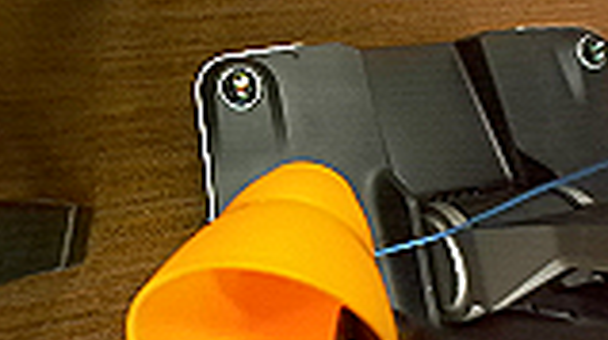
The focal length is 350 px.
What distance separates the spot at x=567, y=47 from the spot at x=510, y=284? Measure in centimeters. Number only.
43.3

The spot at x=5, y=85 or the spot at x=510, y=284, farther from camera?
spot at x=5, y=85

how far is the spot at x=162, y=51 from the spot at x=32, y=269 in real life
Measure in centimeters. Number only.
45.9

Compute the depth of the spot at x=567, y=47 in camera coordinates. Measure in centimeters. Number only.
53.0

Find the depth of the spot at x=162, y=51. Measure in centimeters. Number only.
72.1

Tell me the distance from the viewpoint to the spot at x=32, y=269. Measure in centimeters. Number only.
57.2

